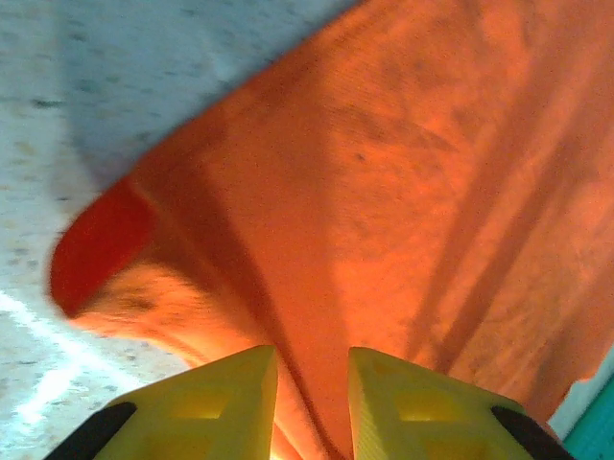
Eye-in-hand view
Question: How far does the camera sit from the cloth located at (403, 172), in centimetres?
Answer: roughly 18.5 centimetres

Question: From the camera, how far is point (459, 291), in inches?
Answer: roughly 10.0 inches

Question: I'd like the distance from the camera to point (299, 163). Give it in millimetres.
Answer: roughly 151 millimetres

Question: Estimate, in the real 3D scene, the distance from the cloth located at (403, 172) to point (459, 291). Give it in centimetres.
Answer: roughly 11.3 centimetres

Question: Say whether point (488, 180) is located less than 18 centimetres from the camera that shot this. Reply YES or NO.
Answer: NO

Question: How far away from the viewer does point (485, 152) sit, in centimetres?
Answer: roughly 21.6 centimetres

